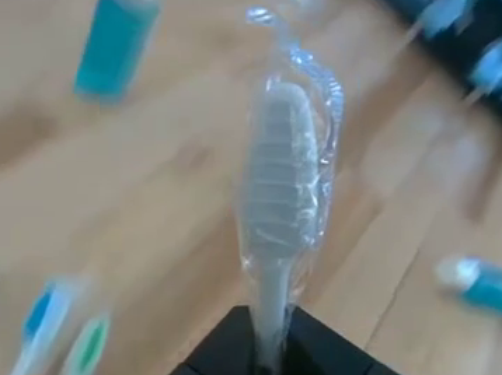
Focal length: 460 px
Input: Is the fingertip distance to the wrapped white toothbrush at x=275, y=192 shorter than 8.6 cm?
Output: yes
